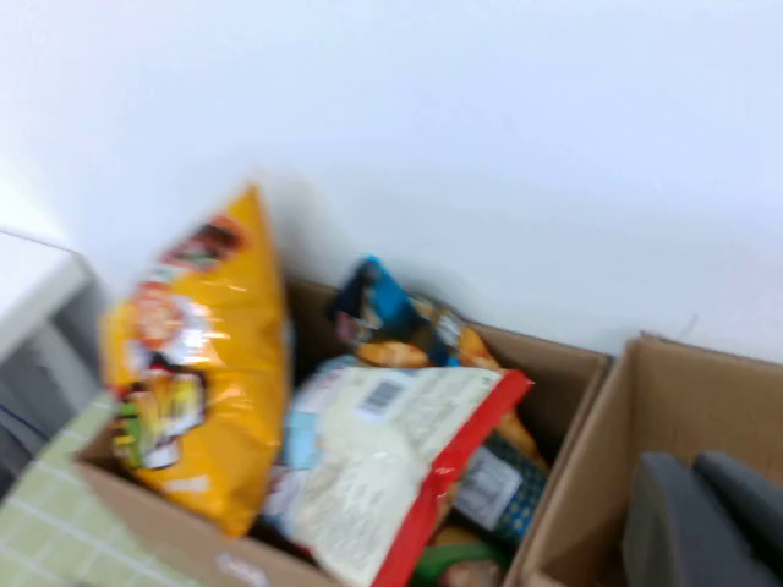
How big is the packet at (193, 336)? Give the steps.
Physical size ≈ 19.4 cm
Opposite edges: (191, 234), (198, 513)
Apparent size = √((198 - 191)² + (513 - 234)²) = 279 px
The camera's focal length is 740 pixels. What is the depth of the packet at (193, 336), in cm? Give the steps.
Distance = focal length · physical size / apparent size = 740 · 19.4 / 279 = 51.5 cm
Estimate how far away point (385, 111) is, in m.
0.451
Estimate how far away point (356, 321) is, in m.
0.532
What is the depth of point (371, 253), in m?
0.564
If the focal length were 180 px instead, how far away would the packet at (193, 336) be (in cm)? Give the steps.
Distance = focal length · physical size / apparent size = 180 · 19.4 / 279 = 12.5 cm
